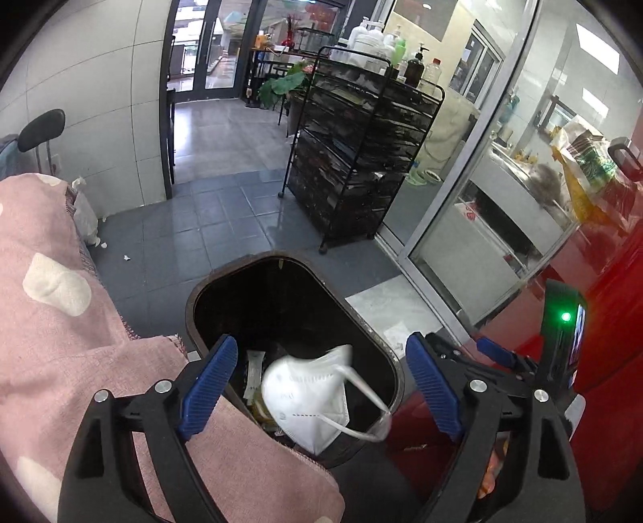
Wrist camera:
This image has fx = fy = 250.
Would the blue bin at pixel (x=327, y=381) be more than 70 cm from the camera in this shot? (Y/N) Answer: I can't spot any blue bin.
Locate the brown trash bin with one point. Answer: (x=386, y=354)
At what distance from the camera does the surface at (x=394, y=289) appear? Answer: 112.9 cm
